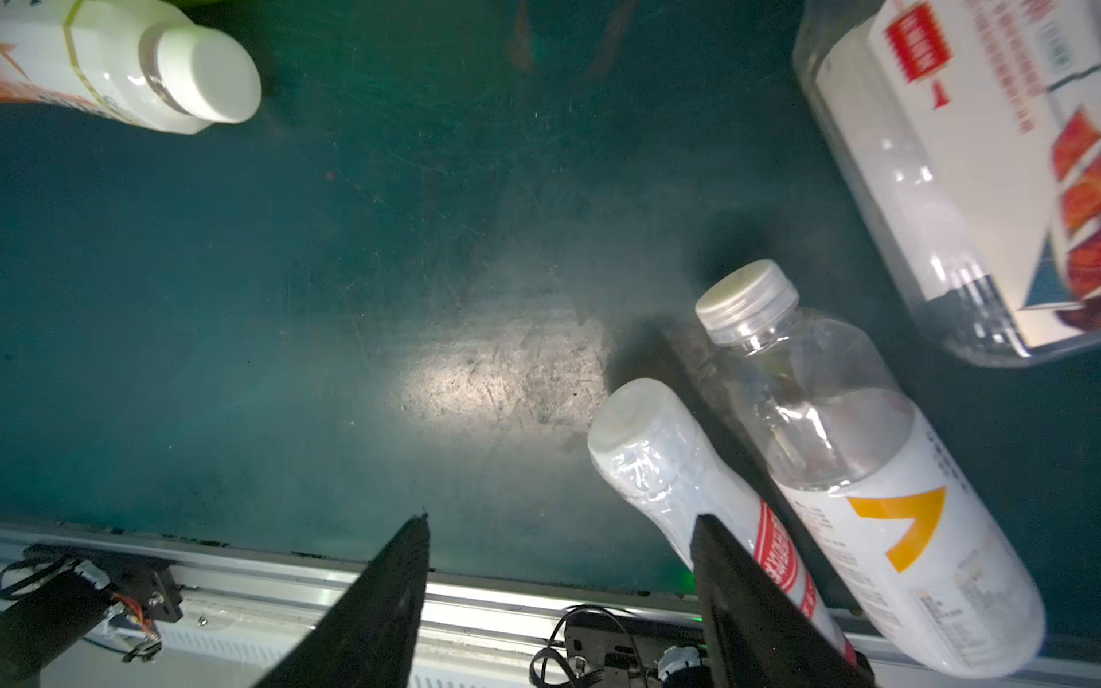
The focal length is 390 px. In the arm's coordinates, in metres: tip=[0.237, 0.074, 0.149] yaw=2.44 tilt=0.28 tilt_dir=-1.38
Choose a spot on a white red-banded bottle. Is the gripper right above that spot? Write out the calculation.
White red-banded bottle: pixel (651, 450)
Going straight down, the gripper lands at: (602, 338)
Error right in the image ~ 0.029 m
Error up in the image ~ -0.028 m
Image right, in the arm's axes = (cos(yaw), sin(yaw)) = (cos(2.44), sin(2.44)) = (-0.764, 0.645)
Image up, in the arm's axes = (-sin(yaw), cos(yaw)) = (-0.645, -0.764)
Move = error right * image right + error up * image up = 0.029 * (-0.764, 0.645) + (-0.028) * (-0.645, -0.764) = (-0.004, 0.040) m
Goal = tip + move = (0.237, 0.074) + (-0.004, 0.040) = (0.233, 0.114) m
Length of the move = sqrt((-0.004)**2 + 0.040**2) = 0.040 m
Lined up (within 0.02 m)? 0.040 >= 0.02, so no
